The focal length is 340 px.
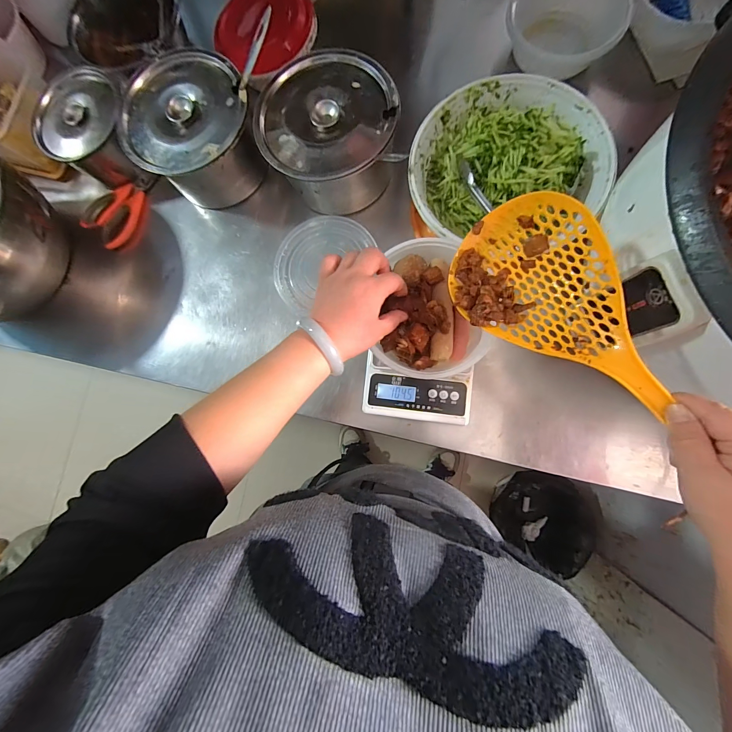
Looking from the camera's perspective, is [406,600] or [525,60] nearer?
[406,600]

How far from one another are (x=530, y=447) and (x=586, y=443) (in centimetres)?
7.1

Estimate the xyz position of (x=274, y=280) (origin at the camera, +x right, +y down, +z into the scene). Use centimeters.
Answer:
(-14.8, -13.7, 54.4)

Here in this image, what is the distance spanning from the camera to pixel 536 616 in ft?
0.597

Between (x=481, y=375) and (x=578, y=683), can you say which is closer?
(x=578, y=683)

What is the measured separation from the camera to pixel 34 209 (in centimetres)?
51.9

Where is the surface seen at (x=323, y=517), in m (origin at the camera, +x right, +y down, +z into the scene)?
(-0.026, 0.092, 0.206)

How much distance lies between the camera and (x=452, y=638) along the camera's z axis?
0.543 ft

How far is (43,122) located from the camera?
54.7cm

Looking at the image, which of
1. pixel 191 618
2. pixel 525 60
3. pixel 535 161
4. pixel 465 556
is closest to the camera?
pixel 191 618

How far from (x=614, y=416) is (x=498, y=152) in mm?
381

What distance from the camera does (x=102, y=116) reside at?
20.87 inches

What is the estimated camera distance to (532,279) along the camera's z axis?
0.335m

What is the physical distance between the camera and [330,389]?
520 millimetres

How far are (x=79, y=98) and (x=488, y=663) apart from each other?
82.3 cm

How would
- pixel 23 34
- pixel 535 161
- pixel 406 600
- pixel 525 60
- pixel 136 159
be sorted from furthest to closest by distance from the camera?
pixel 23 34, pixel 525 60, pixel 136 159, pixel 535 161, pixel 406 600

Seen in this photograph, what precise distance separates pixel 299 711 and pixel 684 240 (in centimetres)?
37.6

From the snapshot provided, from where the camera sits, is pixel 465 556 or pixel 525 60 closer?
pixel 465 556

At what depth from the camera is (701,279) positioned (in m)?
0.253

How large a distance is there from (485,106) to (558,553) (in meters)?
1.159

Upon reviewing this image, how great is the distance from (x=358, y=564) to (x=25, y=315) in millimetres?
726

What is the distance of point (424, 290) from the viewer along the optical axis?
1.309 feet

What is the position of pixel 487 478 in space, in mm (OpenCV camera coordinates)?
(454, 419, 1259)
